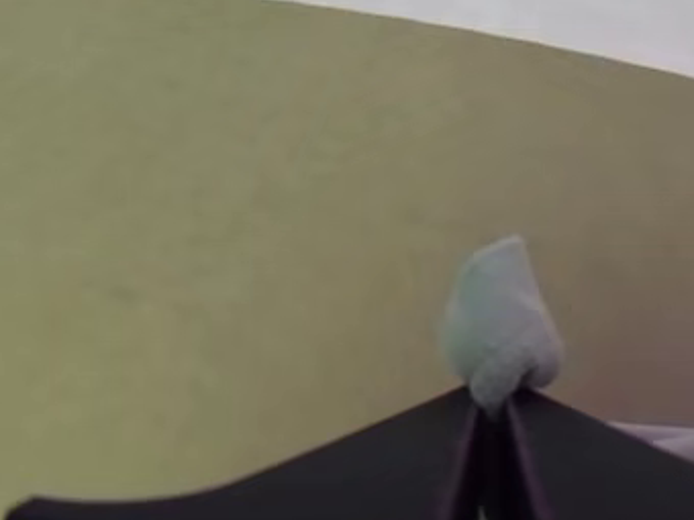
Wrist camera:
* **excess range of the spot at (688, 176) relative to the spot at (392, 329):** 2.3 in
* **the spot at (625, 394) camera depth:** 8.7 in
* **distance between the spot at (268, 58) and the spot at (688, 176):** 7.9 in
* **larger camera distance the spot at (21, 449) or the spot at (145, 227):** the spot at (145, 227)
